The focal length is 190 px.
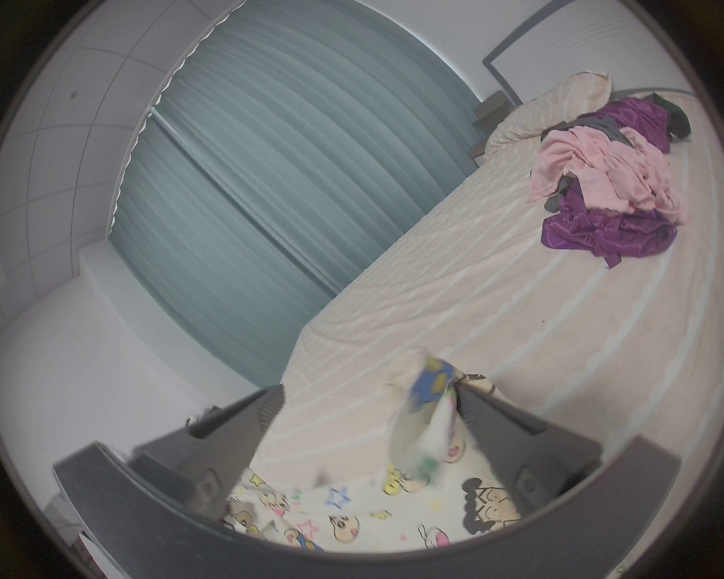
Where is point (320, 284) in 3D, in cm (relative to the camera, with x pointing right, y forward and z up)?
(-31.0, 147.2, 3.6)

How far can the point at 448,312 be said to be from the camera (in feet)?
1.18

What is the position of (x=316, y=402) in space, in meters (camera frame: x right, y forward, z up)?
(-0.125, 0.488, -0.313)

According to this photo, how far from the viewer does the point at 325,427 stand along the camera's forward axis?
1.245ft

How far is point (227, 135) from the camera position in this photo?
0.99 metres

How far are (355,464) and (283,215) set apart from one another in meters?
1.38

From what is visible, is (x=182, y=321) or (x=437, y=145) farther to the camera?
(x=182, y=321)

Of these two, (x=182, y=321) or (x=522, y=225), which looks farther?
(x=182, y=321)

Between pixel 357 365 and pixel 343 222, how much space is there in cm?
104.0

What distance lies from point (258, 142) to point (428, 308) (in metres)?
1.49

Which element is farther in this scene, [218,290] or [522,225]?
[218,290]

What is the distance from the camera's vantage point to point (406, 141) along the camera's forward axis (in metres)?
1.06

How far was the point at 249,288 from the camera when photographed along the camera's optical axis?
149.9 cm

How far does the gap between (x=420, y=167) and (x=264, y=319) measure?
1.72m

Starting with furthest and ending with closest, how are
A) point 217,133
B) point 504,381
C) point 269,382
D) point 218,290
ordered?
point 269,382
point 218,290
point 217,133
point 504,381

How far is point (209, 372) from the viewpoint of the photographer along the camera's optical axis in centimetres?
163.1

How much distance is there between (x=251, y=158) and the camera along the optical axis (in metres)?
1.08

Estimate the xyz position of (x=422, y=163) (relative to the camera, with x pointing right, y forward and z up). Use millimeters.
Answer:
(404, 1118, 832)

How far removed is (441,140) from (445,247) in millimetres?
1073

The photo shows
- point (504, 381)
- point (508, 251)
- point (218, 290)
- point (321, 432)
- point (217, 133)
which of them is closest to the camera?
point (504, 381)

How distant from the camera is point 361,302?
0.77 metres

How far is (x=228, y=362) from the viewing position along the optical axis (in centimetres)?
182.0

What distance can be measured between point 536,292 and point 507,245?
15.0 cm
